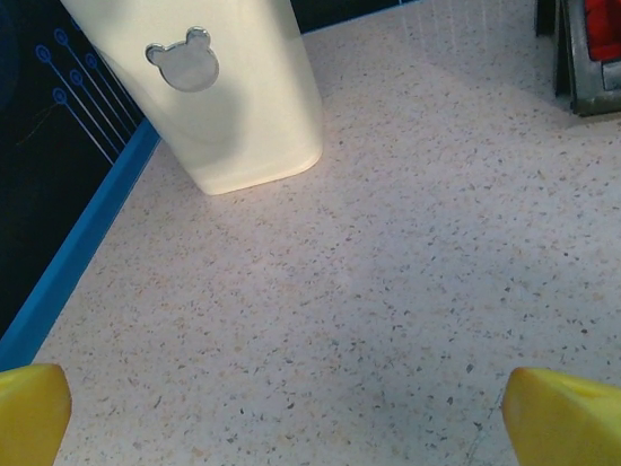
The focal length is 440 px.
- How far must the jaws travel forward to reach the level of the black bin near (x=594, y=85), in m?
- Around 0.199 m forward.
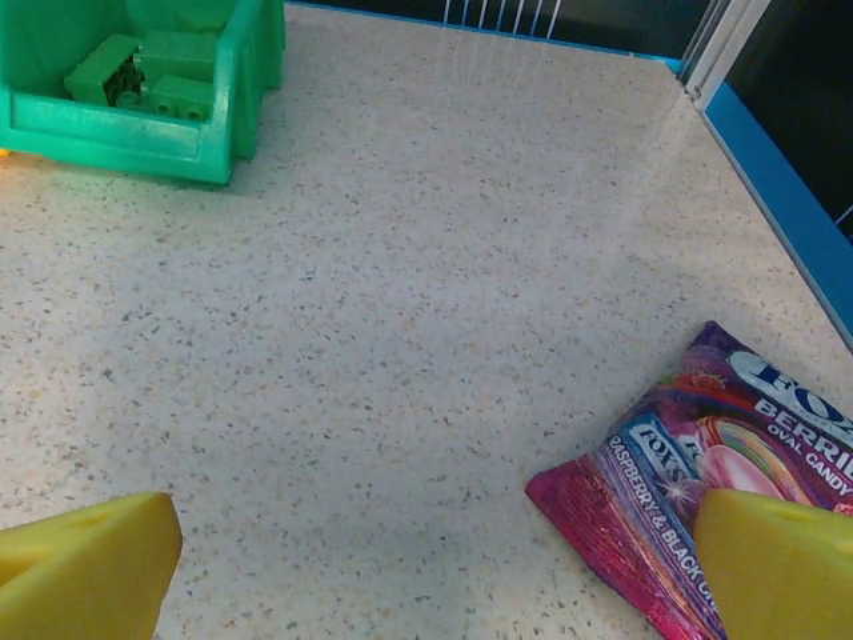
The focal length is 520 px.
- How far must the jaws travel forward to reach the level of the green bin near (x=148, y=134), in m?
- Around 0.214 m forward.
